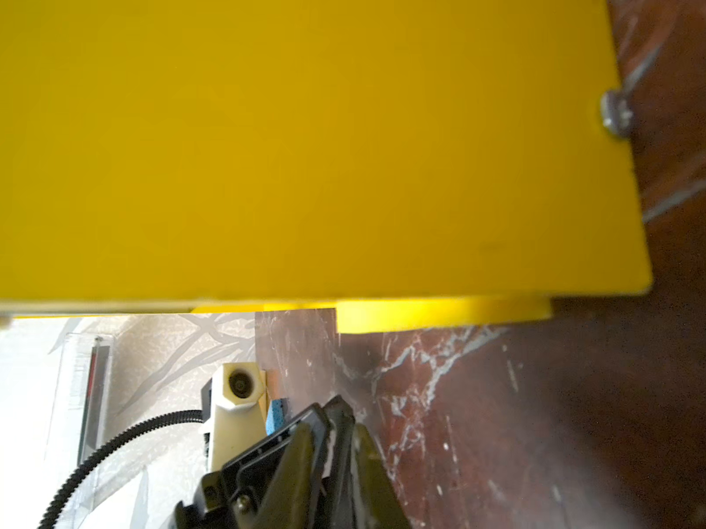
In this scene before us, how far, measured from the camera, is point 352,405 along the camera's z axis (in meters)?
0.202

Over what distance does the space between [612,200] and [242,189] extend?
0.074m

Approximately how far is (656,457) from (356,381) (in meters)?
0.148

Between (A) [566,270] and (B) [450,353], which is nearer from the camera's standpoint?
(A) [566,270]

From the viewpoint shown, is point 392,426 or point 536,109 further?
point 392,426

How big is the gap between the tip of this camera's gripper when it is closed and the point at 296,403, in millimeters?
272

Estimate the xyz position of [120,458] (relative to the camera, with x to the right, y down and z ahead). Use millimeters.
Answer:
(-525, 409, 619)

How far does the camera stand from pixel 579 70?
6.9cm

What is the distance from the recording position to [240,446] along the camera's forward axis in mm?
209

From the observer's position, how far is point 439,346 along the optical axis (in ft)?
0.419

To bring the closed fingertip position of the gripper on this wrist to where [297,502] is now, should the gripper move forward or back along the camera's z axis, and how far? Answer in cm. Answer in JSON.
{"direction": "back", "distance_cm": 3.4}

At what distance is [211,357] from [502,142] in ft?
2.705

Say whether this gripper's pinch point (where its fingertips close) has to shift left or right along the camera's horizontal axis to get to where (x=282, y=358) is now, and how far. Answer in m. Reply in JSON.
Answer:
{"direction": "left", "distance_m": 0.093}

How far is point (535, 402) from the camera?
0.298ft

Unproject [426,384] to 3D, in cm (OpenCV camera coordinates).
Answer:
(3.1, 5.0, 13.4)

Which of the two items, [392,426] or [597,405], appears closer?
[597,405]

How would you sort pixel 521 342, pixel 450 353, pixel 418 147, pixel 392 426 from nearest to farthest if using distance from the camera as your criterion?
pixel 418 147, pixel 521 342, pixel 450 353, pixel 392 426

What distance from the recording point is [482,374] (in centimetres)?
10.8

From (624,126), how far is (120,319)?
2.882 feet

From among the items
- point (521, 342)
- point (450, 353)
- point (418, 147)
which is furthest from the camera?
point (450, 353)

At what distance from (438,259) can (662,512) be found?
0.240 feet

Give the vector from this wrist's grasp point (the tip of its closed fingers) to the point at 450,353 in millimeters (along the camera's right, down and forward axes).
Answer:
(48, -18, 28)

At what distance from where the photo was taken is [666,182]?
6.8 centimetres

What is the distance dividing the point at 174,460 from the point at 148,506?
3.66 inches

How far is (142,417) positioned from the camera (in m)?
0.651

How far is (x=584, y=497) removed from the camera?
0.260 feet

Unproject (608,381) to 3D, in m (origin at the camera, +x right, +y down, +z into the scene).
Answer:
(0.059, 0.026, 0.076)
